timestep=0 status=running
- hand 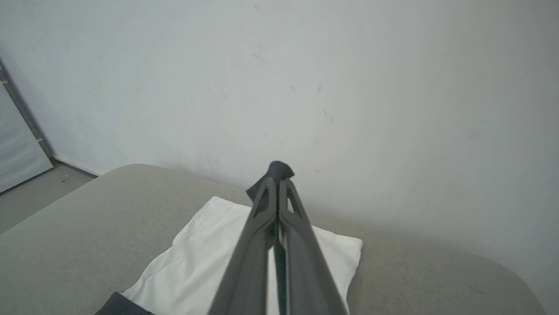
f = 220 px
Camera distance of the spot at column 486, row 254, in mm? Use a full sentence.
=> Relative to the camera, the spot at column 486, row 254 sits at a depth of 480 millimeters.
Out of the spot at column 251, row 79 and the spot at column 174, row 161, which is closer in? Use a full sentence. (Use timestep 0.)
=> When the spot at column 251, row 79 and the spot at column 174, row 161 are compared by distance to the camera, the closer is the spot at column 251, row 79.
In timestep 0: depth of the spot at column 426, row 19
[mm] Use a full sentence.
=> The spot at column 426, row 19 sits 330 millimeters from the camera.
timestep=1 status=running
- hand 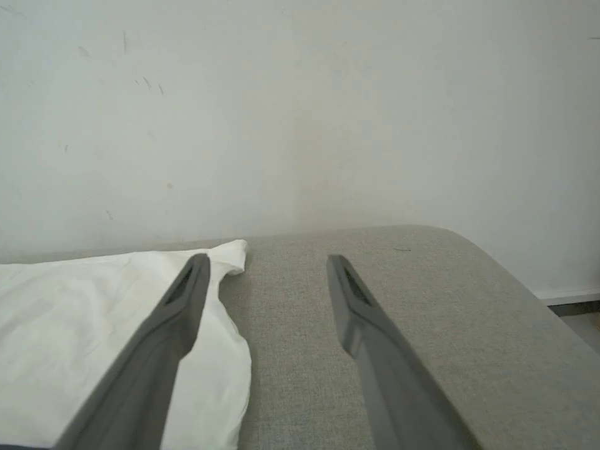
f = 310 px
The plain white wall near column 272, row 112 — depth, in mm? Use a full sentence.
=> The camera sees the plain white wall near column 272, row 112 at a depth of 459 millimeters.
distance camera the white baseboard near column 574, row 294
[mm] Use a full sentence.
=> From the viewpoint of this photo, the white baseboard near column 574, row 294 is 726 millimeters away.
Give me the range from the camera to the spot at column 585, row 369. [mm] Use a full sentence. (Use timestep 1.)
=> The spot at column 585, row 369 sits 247 millimeters from the camera.
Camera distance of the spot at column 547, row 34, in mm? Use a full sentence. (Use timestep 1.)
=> Along the camera's viewing axis, the spot at column 547, row 34 is 445 millimeters out.
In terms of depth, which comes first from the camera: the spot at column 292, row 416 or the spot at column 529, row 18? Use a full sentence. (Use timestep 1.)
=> From the camera's viewpoint, the closer of the spot at column 292, row 416 and the spot at column 529, row 18 is the spot at column 292, row 416.
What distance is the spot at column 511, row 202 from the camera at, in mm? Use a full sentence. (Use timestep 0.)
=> Along the camera's viewing axis, the spot at column 511, row 202 is 406 millimeters out.
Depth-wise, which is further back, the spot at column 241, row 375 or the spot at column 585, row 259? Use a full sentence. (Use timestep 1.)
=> Between the spot at column 241, row 375 and the spot at column 585, row 259, the greater distance from the camera belongs to the spot at column 585, row 259.
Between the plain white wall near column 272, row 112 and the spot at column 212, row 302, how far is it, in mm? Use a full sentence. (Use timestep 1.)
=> The actual distance between the spot at column 212, row 302 and the plain white wall near column 272, row 112 is close to 300 millimeters.
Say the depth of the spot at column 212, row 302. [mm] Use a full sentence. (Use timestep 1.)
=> The distance between the camera and the spot at column 212, row 302 comes out to 286 millimeters.
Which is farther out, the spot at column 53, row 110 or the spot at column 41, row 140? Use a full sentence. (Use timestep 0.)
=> Comparing the spot at column 41, row 140 and the spot at column 53, row 110, the more distant object is the spot at column 41, row 140.
